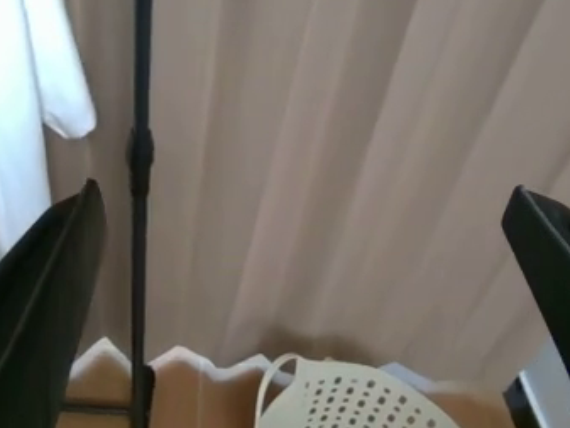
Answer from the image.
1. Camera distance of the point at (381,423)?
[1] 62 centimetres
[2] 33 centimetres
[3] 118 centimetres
3
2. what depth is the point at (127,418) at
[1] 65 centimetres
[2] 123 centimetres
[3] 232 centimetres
2
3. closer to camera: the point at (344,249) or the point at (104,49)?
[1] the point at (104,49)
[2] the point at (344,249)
1
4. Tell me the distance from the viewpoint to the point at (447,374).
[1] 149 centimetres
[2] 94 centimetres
1
